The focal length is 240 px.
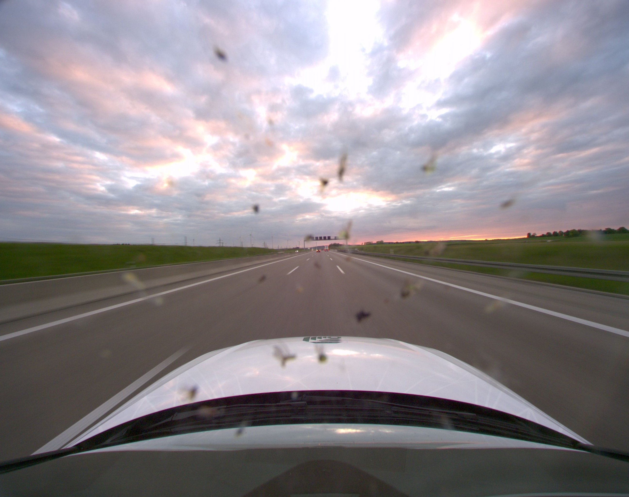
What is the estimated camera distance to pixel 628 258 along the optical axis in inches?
348

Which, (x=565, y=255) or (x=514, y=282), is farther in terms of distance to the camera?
(x=565, y=255)

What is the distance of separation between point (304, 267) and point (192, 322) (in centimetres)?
1492

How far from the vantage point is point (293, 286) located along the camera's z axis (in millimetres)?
9557

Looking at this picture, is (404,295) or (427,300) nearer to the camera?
(427,300)

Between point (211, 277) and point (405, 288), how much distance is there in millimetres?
9981

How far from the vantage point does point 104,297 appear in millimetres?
7448

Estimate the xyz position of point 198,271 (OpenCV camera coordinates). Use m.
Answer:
(-6.84, 1.40, 13.41)

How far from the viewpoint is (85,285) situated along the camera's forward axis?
7.03 metres

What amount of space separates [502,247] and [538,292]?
32.9ft

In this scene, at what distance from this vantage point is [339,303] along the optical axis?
6.44m

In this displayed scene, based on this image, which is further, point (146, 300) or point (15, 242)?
point (15, 242)

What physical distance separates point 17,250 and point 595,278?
43.9 metres

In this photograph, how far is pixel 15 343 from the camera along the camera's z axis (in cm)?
396

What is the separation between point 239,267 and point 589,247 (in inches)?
829

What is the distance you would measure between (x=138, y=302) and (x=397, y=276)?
11.1 metres

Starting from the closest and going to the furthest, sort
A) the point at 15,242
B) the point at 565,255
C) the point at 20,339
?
the point at 20,339
the point at 565,255
the point at 15,242

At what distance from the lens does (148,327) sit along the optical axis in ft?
15.5

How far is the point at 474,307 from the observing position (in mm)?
5836

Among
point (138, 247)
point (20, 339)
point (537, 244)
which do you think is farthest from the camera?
point (138, 247)

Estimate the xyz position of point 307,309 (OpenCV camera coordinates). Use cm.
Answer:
(-29, 157, 603)

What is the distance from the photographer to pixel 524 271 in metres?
10.9

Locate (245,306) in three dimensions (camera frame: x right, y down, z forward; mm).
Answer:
(-1959, 1569, 6300)
